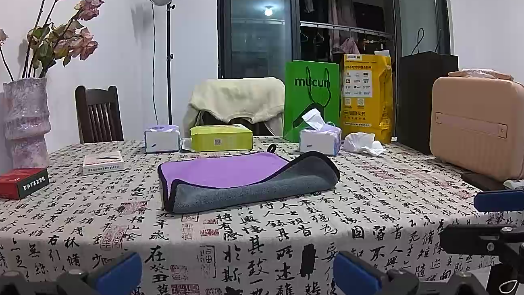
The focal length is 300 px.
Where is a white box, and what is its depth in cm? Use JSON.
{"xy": [162, 139], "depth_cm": 82.0}
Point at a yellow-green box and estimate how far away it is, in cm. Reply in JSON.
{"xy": [207, 137], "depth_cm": 82.4}
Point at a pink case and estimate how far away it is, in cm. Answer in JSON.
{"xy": [485, 120], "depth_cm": 50.1}
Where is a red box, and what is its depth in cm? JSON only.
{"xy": [14, 184], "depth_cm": 44.3}
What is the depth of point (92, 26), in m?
1.191
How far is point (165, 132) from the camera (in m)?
0.816
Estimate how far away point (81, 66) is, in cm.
111.8
